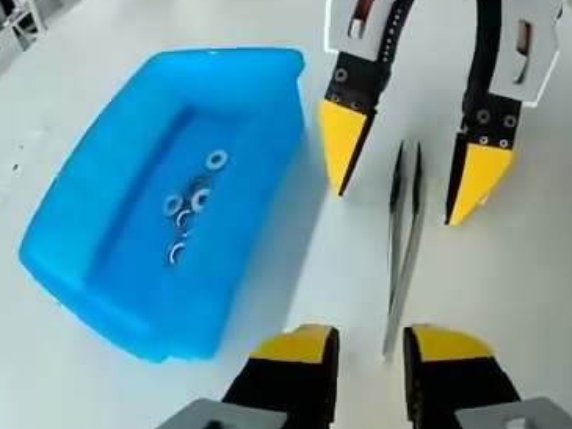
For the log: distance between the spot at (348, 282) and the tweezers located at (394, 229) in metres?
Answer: ~0.036 metres
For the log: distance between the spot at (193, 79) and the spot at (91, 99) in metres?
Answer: ~0.184 metres
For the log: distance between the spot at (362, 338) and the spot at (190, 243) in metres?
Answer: ~0.082 metres
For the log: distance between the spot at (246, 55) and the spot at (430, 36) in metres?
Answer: ~0.172 metres
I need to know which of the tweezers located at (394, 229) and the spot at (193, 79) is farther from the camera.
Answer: the spot at (193, 79)
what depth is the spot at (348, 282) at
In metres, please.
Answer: ~0.151 metres
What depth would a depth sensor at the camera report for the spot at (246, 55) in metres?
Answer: ~0.179 metres
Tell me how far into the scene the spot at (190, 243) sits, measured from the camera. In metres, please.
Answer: ~0.118 metres
